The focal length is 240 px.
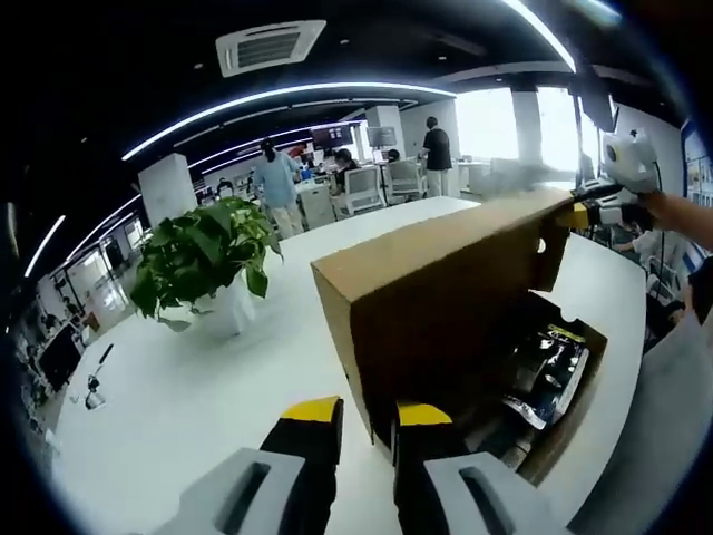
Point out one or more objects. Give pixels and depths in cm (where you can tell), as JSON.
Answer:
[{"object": "table", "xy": [189, 390], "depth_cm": 33.2}, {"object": "plant", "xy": [201, 255], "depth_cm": 31.9}, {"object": "box", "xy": [566, 420]}]

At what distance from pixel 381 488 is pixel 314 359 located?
0.786 feet

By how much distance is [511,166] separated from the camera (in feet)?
10.624

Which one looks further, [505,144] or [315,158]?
[315,158]

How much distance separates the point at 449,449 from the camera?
0.061 meters

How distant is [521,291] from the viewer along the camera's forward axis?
285mm

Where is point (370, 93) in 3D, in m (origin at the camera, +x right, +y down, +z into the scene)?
(0.056, -4.299, 3.755)

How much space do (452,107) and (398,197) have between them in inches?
130.15

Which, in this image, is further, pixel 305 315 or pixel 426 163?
pixel 426 163

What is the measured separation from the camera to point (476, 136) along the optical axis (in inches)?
150.41

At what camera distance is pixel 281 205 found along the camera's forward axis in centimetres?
244.4

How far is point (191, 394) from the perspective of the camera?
326mm

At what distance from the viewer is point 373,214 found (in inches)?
42.53

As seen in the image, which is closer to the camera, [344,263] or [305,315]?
[344,263]

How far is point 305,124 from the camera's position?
5.062 m

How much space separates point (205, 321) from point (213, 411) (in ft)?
0.671

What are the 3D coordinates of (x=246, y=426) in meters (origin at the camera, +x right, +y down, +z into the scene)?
(-0.181, 0.202, 0.275)

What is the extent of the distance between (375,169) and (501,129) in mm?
3248
